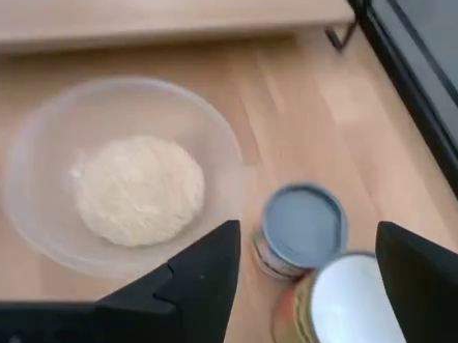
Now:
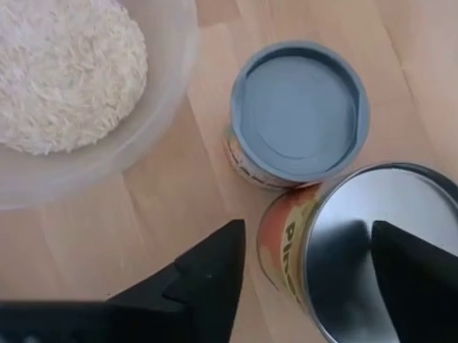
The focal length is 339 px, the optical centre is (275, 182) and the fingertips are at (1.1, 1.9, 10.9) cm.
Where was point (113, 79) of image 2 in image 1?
[182, 200]
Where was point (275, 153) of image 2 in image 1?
[288, 249]
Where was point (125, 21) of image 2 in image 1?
[193, 165]
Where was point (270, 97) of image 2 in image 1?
[287, 214]
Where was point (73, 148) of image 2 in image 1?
[152, 243]
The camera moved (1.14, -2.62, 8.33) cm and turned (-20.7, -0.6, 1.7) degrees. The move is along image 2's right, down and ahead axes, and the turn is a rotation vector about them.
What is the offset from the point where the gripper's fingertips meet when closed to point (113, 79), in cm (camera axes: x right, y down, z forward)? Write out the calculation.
Same point in image 1: (182, 200)
Lens distortion: small
Corrected for the turn = (182, 200) rotated by (20.7, 0.6, -1.7) degrees = (180, 77)
Parallax in x = 180 - 113 = 67 px
Pixels from centre = 180 - 275 = -95 px
Depth = (focal length × move right - pixels from centre × move ahead) / parallax = (339 × 1.14 - (-95) × 8.33) / 67 = (386.46 - (-791.35)) / 67 = 1177.81 / 67 = 17.6 cm
Right of the camera = (x - centre x) × depth / focal length = (113 - 275) × 17.6 / 339 = -8.4 cm
Down from the camera = (y - centre y) × depth / focal length = (79 - 182) × 17.6 / 339 = -5.3 cm
From the fingertips = (right, down, depth) - fingertips = (-8.4, -5.3, 17.6) - (1.1, 1.9, 10.9) = (-9.5, -7.2, 6.7) cm
Between the fingers? no
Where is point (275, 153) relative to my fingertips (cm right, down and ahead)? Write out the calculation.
Same point in image 1: (288, 249)
Lens distortion: small
Corrected for the turn = (288, 249) rotated by (20.7, 0.6, -1.7) degrees = (292, 125)
Parallax in y = 125 - 153 = -28 px
Pixels from centre = 125 - 182 = -57 px
Depth = (focal length × move down - pixels from centre × move ahead) / parallax = (339 × (-2.62) - (-57) × 8.33) / (-28) = (-888.18 - (-474.81)) / (-28) = -413.37 / (-28) = 14.8 cm
Right of the camera = (x - centre x) × depth / focal length = (275 - 275) × 14.8 / 339 = 0.0 cm
Down from the camera = (y - centre y) × depth / focal length = (153 - 182) × 14.8 / 339 = -1.3 cm
From the fingertips = (right, down, depth) - fingertips = (0.0, -1.3, 14.8) - (1.1, 1.9, 10.9) = (-1.1, -3.2, 3.9) cm
Between the fingers? no
